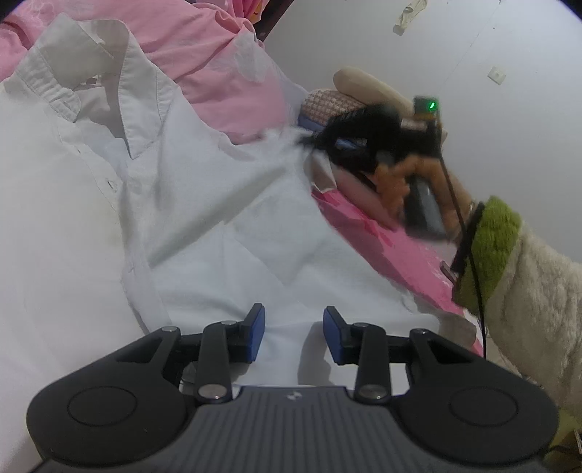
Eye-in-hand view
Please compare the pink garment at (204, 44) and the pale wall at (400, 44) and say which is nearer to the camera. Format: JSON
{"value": "pink garment"}
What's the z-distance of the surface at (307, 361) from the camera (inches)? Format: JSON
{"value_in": 5.8}
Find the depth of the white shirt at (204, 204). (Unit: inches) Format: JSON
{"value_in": 6.5}
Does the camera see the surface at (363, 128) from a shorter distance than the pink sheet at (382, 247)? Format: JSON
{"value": true}
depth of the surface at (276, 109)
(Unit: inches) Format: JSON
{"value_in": 17.1}
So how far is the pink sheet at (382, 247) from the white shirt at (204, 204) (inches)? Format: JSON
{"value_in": 11.4}
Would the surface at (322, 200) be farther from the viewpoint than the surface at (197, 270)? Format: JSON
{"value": true}
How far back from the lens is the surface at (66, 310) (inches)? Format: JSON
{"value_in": 3.3}
